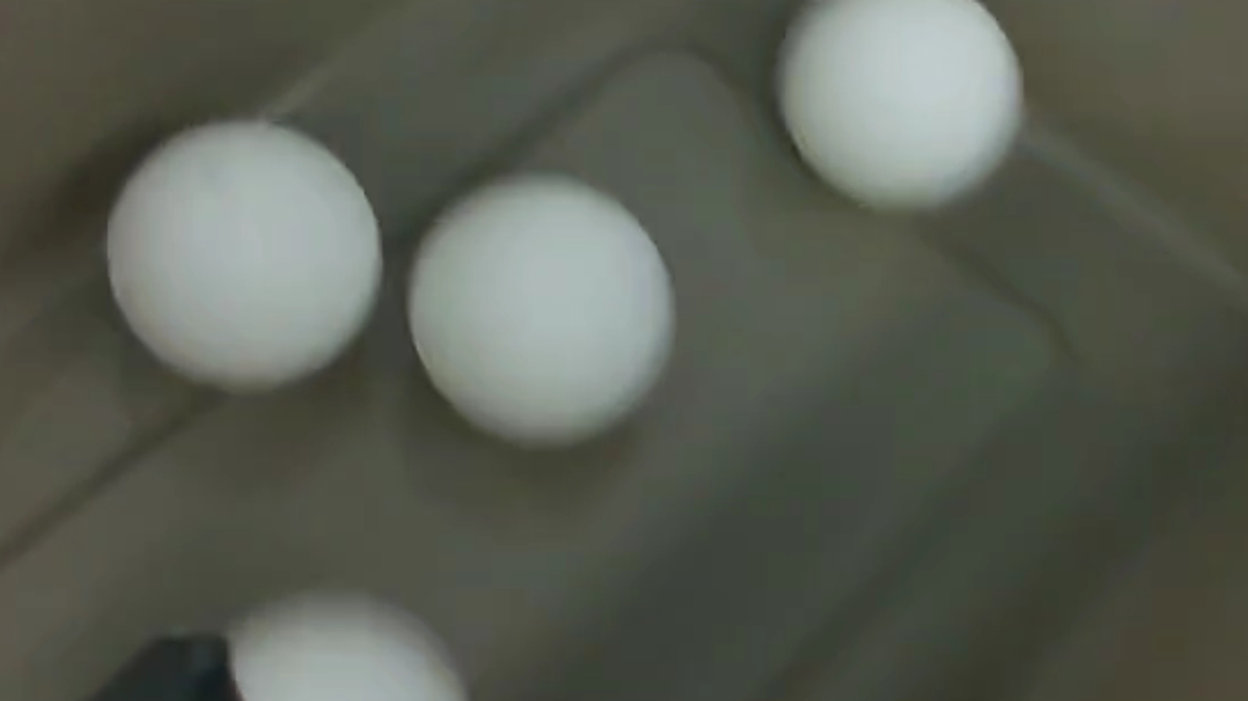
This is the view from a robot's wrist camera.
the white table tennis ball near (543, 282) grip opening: 41 mm
